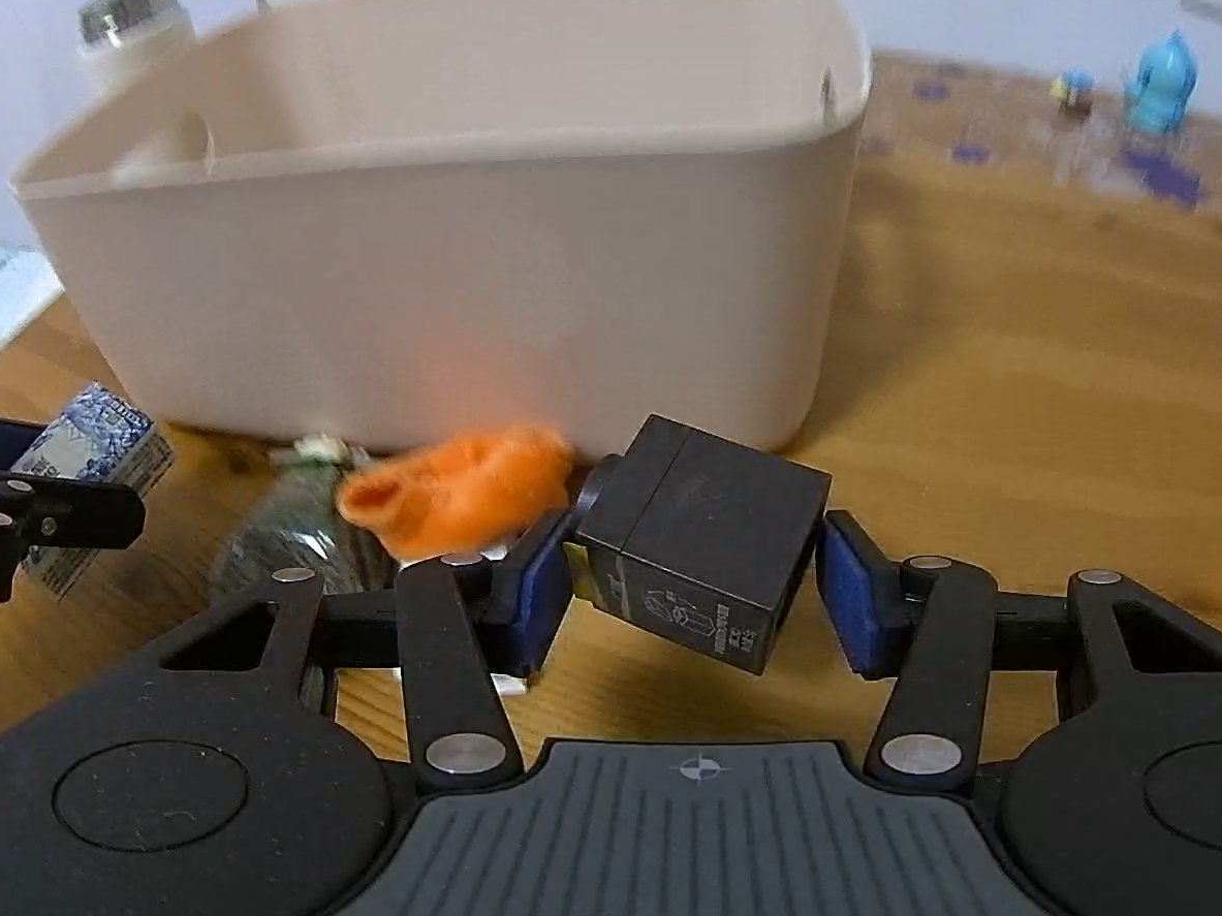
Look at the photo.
Q: Tell me: the blue figurine or the black box, which is nearer the camera? Reply in plain English.
A: Out of the blue figurine and the black box, closest to the camera is the black box.
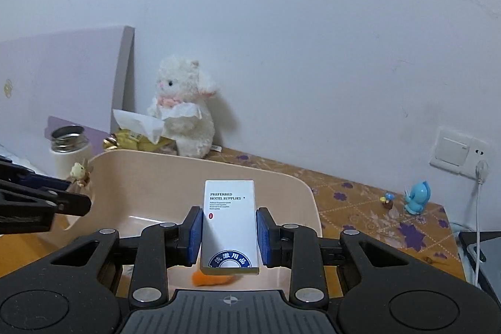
Q: Tell me: the blue figurine seen at (417,198) or the small white card seen at (228,240), which is nearer the camera? Reply in plain English.
A: Out of the blue figurine seen at (417,198) and the small white card seen at (228,240), closest to the camera is the small white card.
